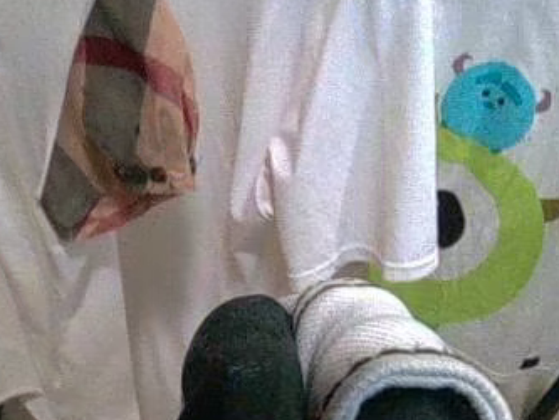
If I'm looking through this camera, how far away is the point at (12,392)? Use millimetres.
About 667 millimetres.
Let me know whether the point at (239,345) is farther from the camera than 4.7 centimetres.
Yes
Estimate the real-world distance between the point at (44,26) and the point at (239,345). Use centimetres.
My estimate is 37.0 centimetres.
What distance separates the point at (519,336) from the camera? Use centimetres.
The camera is 77.5 centimetres from the point at (519,336).
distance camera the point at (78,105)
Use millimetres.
Maybe 406 millimetres.
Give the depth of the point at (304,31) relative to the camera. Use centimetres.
41.8 centimetres.
